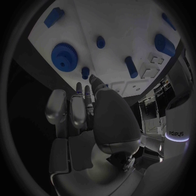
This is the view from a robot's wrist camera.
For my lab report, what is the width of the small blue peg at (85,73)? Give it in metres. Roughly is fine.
0.02

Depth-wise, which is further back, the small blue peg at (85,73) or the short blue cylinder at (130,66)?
small blue peg

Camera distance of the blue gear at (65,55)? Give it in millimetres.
84

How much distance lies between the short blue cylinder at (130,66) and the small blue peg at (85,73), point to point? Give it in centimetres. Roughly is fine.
10

